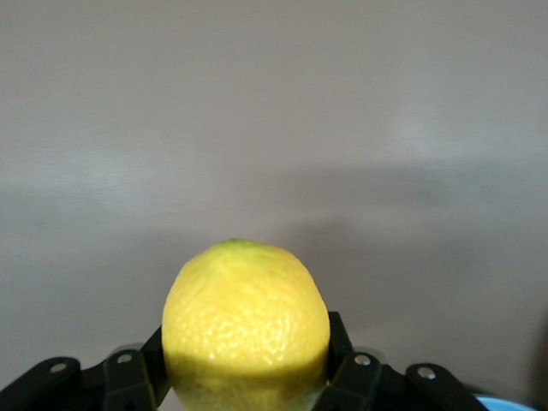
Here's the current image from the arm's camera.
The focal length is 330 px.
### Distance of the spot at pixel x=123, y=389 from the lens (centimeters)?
Close to 8.9 centimeters.

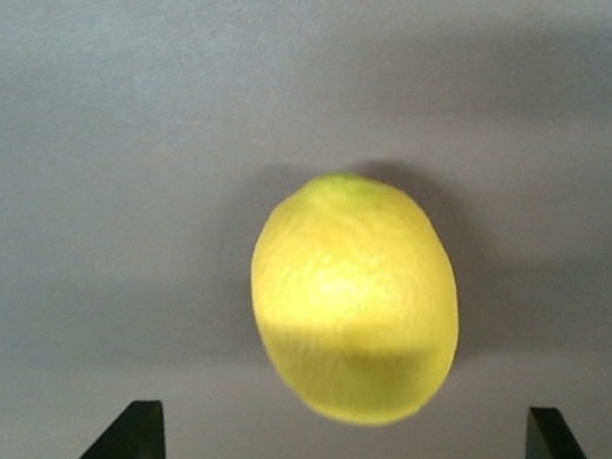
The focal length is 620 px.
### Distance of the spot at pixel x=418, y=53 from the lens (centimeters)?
Close to 20.5 centimeters.

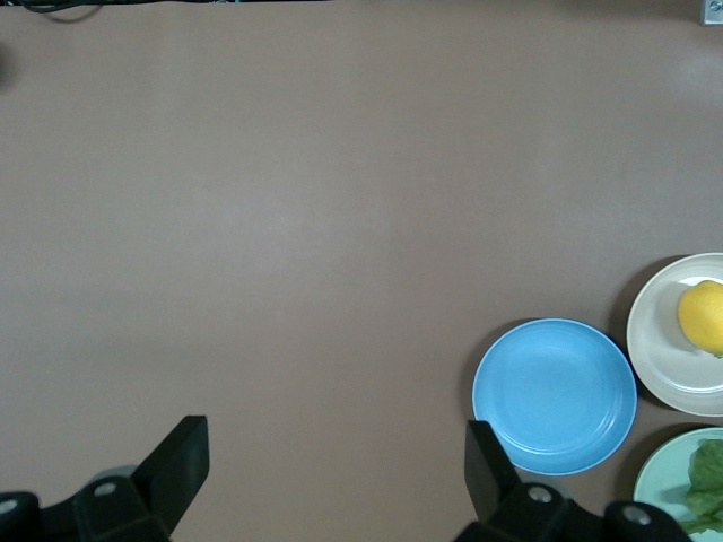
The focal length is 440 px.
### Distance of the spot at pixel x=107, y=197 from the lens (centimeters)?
Close to 61.2 centimeters.

